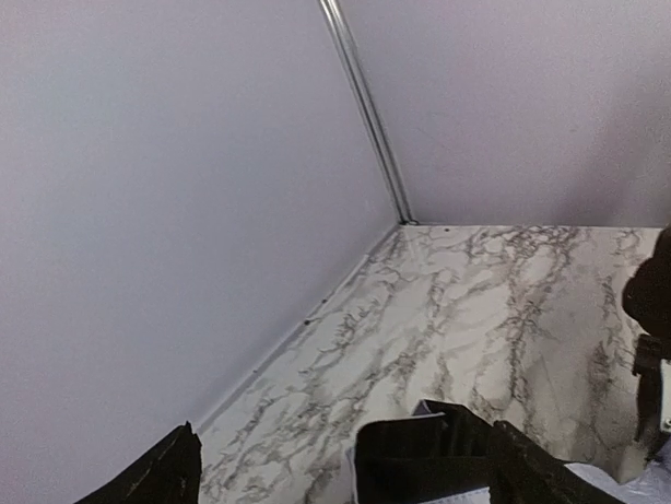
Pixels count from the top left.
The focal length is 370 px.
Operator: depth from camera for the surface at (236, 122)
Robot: 59.3 centimeters.
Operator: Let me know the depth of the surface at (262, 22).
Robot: 61.2 centimeters.
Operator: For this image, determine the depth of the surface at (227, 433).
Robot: 49.9 centimeters.
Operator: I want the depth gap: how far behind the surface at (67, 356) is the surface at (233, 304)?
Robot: 20.5 centimeters.
